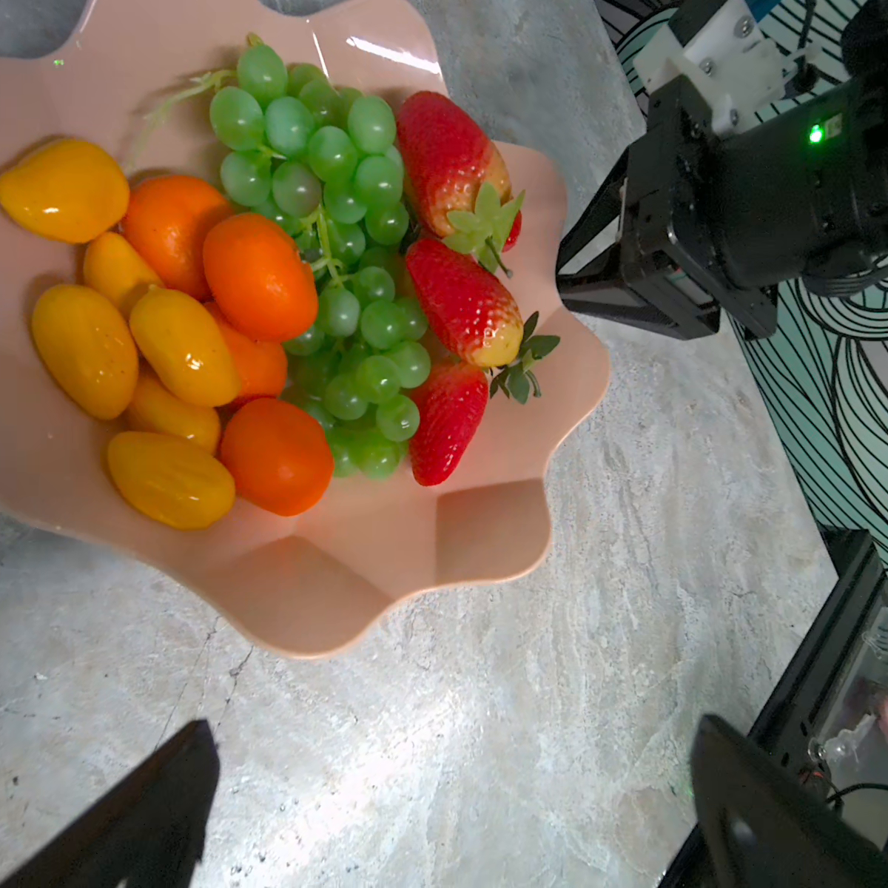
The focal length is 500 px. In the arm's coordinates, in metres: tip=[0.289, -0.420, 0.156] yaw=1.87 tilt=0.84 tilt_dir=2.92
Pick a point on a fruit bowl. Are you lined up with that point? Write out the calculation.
Fruit bowl: pixel (306, 578)
Where the gripper would land if lowered vertically: (297, 650)
Error right in the image ≈ -0.008 m
Error up in the image ≈ 0.029 m
Image right, in the arm's axes = (cos(yaw), sin(yaw)) = (cos(1.87), sin(1.87)) = (-0.295, 0.956)
Image up, in the arm's axes = (-sin(yaw), cos(yaw)) = (-0.956, -0.295)
Move = error right × image right + error up × image up = -0.008 × (-0.295, 0.956) + 0.029 × (-0.956, -0.295) = (-0.025, -0.016) m
New position = tip + move = (0.289, -0.420) + (-0.025, -0.016) = (0.264, -0.436) m
Distance to move = √((-0.025)² + (-0.016)²) = 0.030 m
Lined up (within 0.02 m)? 0.030 ≥ 0.02, so no
